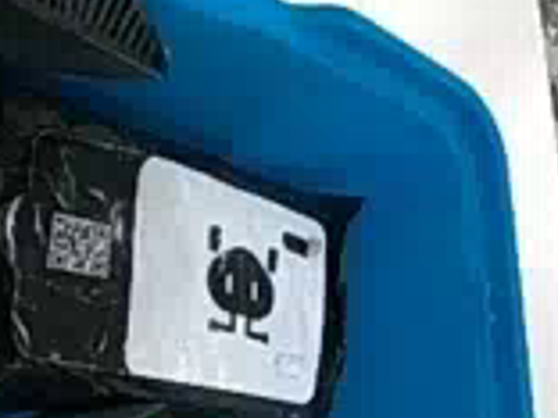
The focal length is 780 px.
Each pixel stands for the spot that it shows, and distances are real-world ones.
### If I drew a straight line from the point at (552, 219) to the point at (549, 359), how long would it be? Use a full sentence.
From the point at (552, 219) to the point at (549, 359) it is 81 millimetres.

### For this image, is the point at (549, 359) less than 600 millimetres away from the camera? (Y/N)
Y.

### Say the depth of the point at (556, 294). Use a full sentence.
As far as I can tell, the point at (556, 294) is 392 millimetres from the camera.

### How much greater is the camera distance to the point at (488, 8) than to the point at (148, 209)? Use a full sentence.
Relative to the camera, the point at (488, 8) is deeper than the point at (148, 209) by 223 millimetres.

